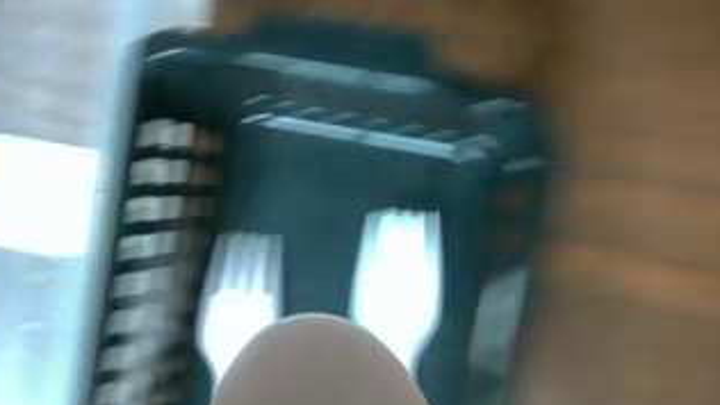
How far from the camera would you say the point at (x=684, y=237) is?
10.9 inches
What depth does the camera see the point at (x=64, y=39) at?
11.8 inches
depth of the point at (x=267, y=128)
11.3 inches
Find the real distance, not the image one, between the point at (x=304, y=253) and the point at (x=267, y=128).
2.0 inches
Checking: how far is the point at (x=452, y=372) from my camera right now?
11.2 inches
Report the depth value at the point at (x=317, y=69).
8.2 inches
